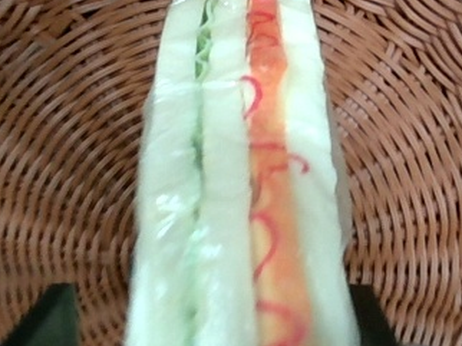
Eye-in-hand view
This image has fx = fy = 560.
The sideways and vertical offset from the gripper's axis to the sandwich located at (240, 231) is 8 millimeters to the right and 32 millimeters up.
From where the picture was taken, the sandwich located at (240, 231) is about 131 millimeters away.
